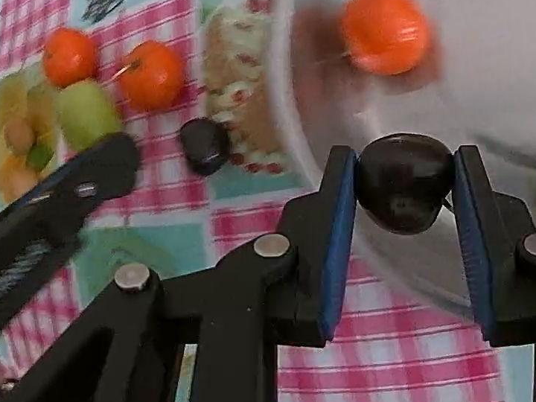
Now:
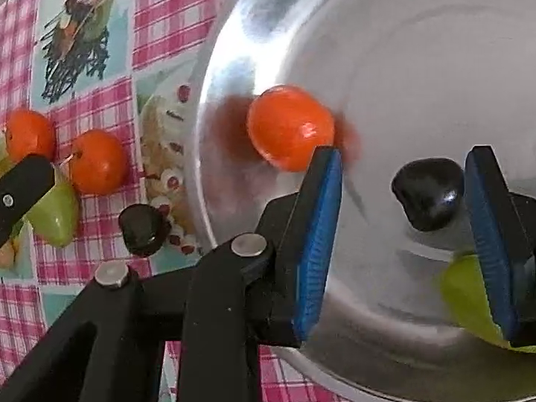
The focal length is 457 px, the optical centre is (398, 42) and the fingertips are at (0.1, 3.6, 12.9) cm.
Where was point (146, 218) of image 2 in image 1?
[208, 133]
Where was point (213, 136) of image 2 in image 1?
[300, 36]
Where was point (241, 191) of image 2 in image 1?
[326, 95]
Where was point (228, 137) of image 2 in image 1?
[318, 36]
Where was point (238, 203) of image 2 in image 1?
[322, 107]
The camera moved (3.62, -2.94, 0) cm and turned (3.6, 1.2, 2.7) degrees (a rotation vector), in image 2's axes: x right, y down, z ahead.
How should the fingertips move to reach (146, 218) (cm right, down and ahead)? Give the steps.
In image 1: (208, 133)
Lens distortion: too large to triangulate
Depth ≈ 18.6 cm
Right of the camera ≈ -12.3 cm
Down from the camera ≈ 8.6 cm
Offset = (right, down, depth) - fingertips = (-12.3, 8.6, 18.6) - (0.1, 3.6, 12.9) = (-12.4, 5.0, 5.7) cm
Is that point where the fingertips would close? no
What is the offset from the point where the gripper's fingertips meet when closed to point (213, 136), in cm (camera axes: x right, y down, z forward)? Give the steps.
In image 1: (300, 36)
Lens distortion: too large to triangulate
Depth ≈ 18.5 cm
Right of the camera ≈ -8.1 cm
Down from the camera ≈ 4.1 cm
Offset = (right, down, depth) - fingertips = (-8.1, 4.1, 18.5) - (0.1, 3.6, 12.9) = (-8.2, 0.5, 5.6) cm
Is that point where the fingertips would close? no
